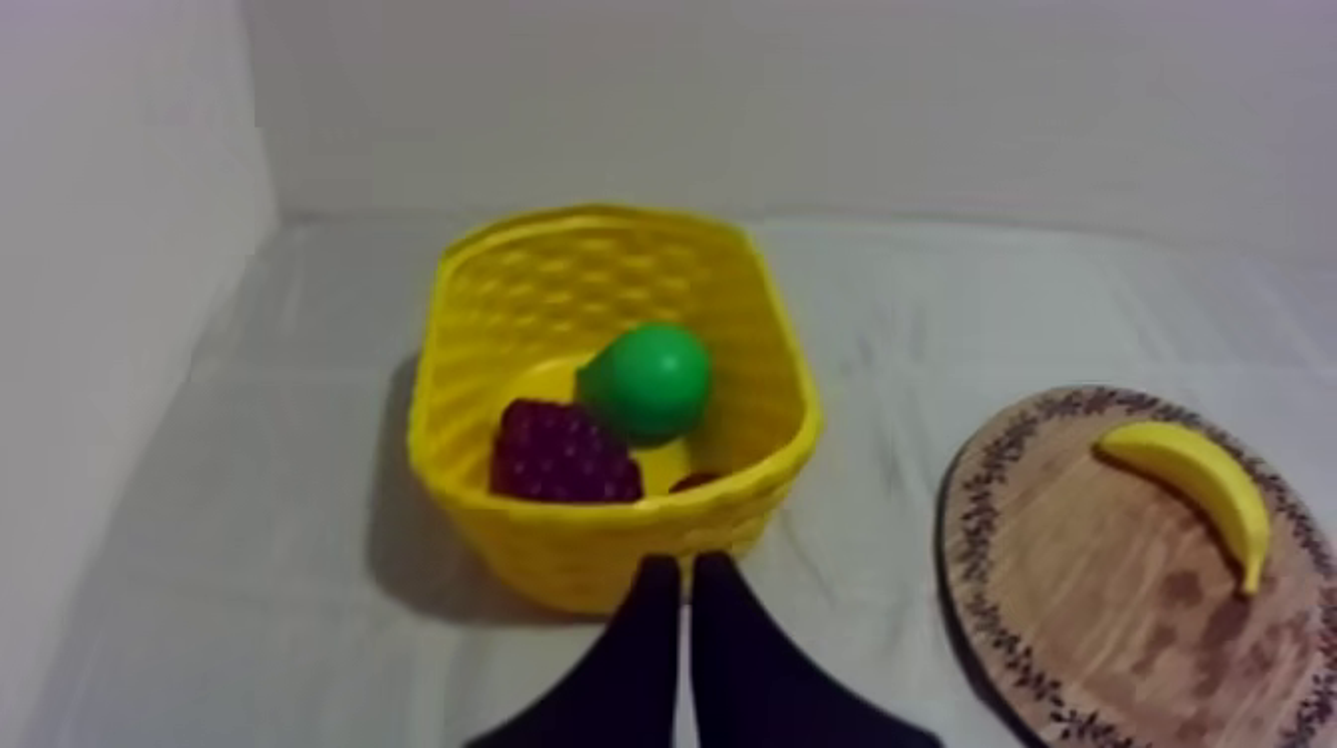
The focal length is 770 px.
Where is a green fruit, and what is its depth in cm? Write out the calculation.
Location: (643, 384)
Edge pixels: (610, 342), (693, 425)
Size in the image = √((693 - 610)² + (425 - 342)²) = 117 px
Actual size ≈ 7.1 cm
Depth = focal length × actual size / size in the image = 770 × 7.1 / 117 = 46.7 cm
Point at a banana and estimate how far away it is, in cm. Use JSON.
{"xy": [1158, 448], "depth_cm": 43.8}
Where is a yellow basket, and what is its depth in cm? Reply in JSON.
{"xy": [554, 279], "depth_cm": 50.4}
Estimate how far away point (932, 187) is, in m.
0.677
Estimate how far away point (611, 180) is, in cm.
67.5
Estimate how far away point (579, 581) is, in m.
0.354
